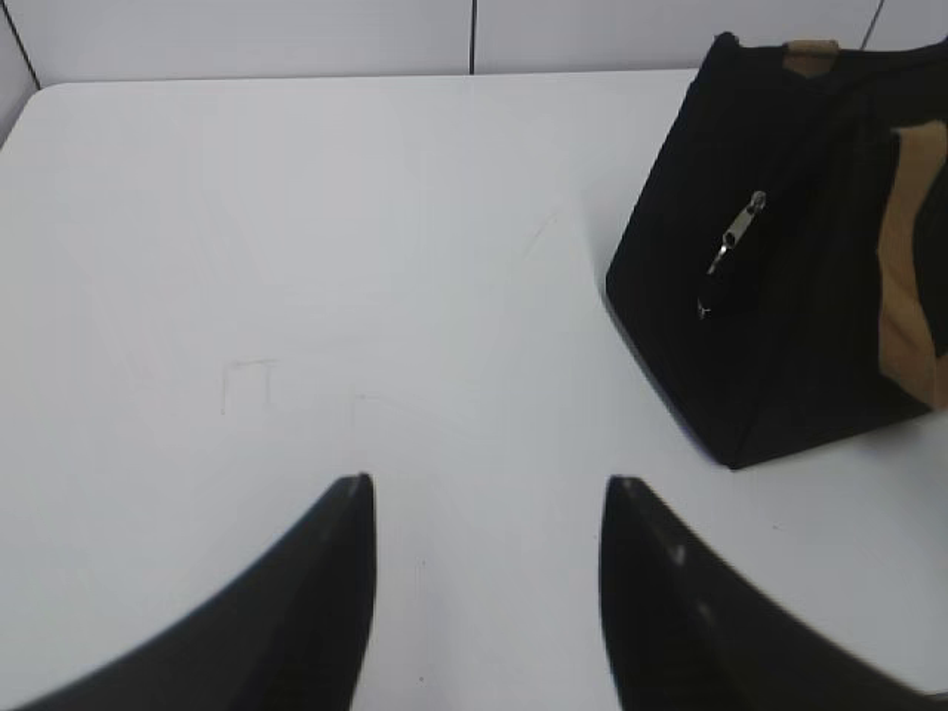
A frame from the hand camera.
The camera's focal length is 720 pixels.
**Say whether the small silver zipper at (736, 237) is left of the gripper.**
no

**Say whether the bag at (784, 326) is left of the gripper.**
no

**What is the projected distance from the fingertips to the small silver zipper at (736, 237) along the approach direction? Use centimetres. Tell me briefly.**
About 24.0 centimetres, forward only.

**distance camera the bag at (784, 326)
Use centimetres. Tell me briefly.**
Roughly 34.2 centimetres from the viewpoint.

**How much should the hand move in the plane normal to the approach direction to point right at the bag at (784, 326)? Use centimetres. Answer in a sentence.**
Go 14.0 centimetres right and 4.3 centimetres down.

